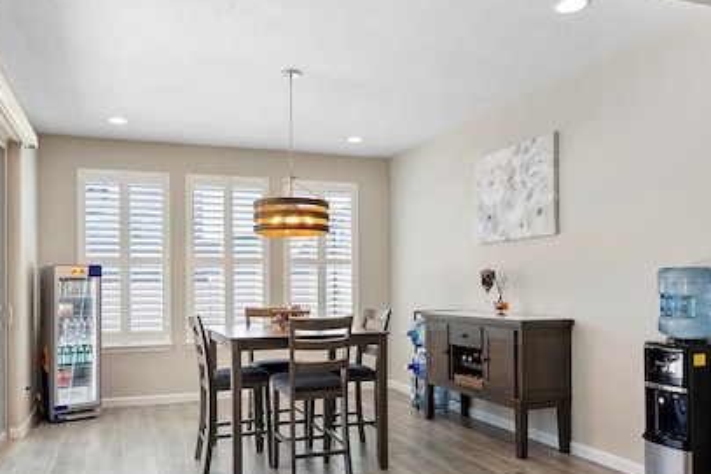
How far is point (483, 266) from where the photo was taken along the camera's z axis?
5390 mm

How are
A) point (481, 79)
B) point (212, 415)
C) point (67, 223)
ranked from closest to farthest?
point (212, 415) → point (481, 79) → point (67, 223)

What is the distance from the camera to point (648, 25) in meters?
3.76

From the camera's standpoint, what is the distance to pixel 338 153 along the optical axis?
272 inches

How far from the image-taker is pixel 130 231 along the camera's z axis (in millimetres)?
6053

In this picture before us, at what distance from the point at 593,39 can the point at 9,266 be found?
4589 millimetres

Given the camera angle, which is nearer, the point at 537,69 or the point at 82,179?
the point at 537,69

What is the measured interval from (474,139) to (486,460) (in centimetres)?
287

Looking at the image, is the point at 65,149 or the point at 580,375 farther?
the point at 65,149

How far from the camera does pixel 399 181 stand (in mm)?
7022

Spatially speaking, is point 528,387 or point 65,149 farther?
point 65,149

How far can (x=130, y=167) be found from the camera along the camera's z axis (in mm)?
6125

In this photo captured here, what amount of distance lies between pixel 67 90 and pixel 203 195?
2.02m

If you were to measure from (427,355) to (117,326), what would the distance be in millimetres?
3135

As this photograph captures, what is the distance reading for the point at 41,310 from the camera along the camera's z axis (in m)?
5.52

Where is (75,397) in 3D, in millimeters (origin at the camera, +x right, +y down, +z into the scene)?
(-2599, 1492, 5309)

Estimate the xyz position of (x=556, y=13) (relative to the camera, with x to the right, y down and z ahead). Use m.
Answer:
(1.12, -1.25, 3.54)

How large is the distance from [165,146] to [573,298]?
428 cm

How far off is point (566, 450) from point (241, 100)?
3.66 meters

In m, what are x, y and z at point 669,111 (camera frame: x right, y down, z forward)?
(1.88, -0.74, 3.76)

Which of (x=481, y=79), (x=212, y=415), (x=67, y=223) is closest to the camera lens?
(x=212, y=415)

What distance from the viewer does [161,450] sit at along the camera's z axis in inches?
168

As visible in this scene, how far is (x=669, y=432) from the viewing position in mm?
3241
